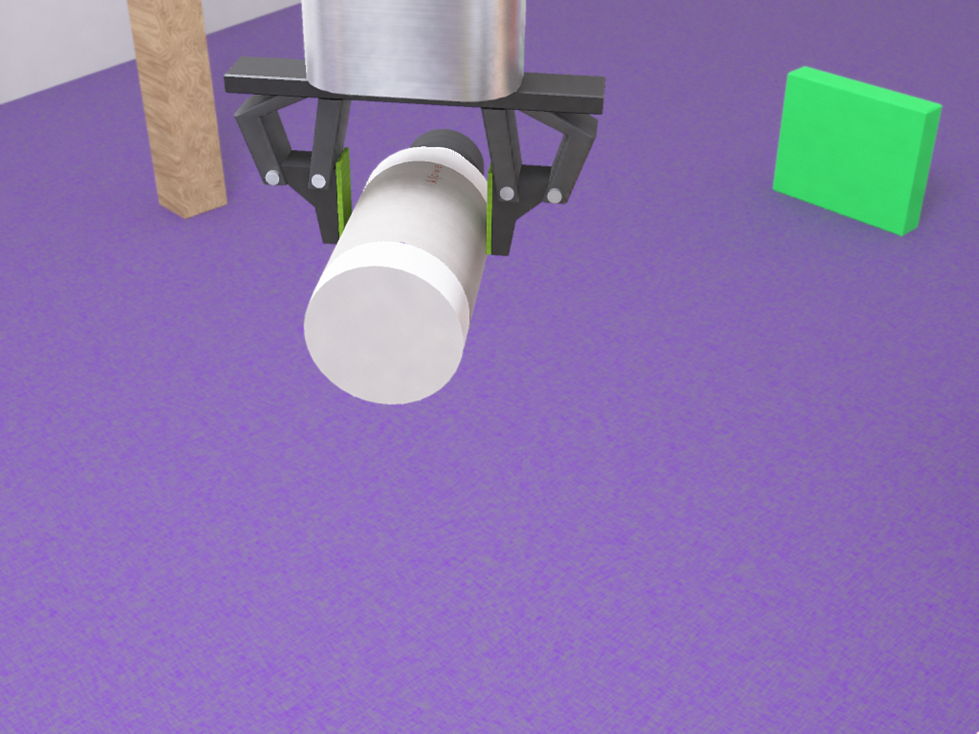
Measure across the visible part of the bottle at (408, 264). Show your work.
Real span ≈ 4.5 cm
Edge pixels: (342, 233), (476, 297)
Span in the image = √((476 − 342)² + (297 − 233)²) = 148 px
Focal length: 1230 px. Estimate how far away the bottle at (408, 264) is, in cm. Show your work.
Depth = focal length × real span / span in the image = 1230 × 4.5 / 148 = 37.4 cm
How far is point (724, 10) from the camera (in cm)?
415.8
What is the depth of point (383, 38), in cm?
35.4
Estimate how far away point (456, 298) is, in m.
0.356
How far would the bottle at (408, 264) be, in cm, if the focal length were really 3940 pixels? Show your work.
Depth = focal length × real span / span in the image = 3940 × 4.5 / 148 = 119.8 cm
